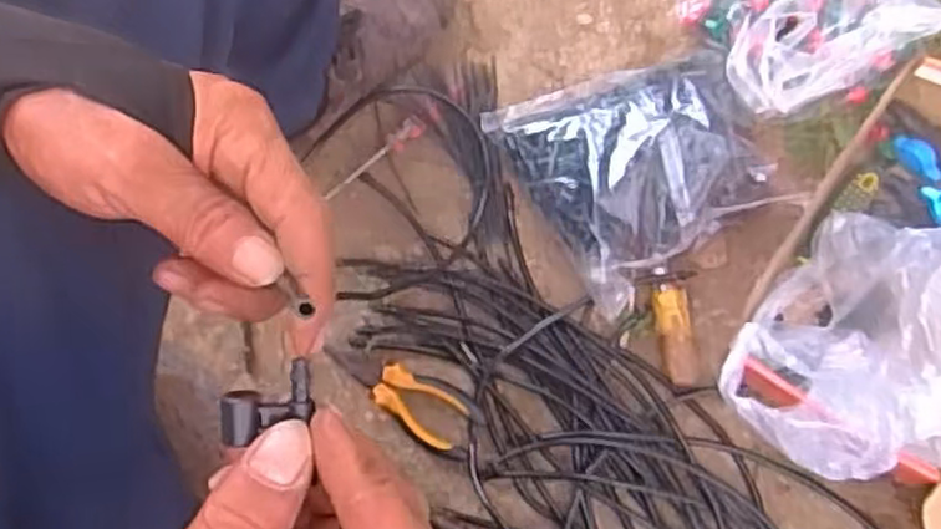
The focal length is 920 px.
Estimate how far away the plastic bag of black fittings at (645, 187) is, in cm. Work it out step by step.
Endpoints: (485, 114), (617, 323)
Physical size ~ 20.4 cm
Apparent size = sqrt((617 - 485)**2 + (323 - 114)**2) = 247 px
Distance from the camera = focal length * physical size / apparent size = 920 * 20.4 / 247 = 76.0 cm
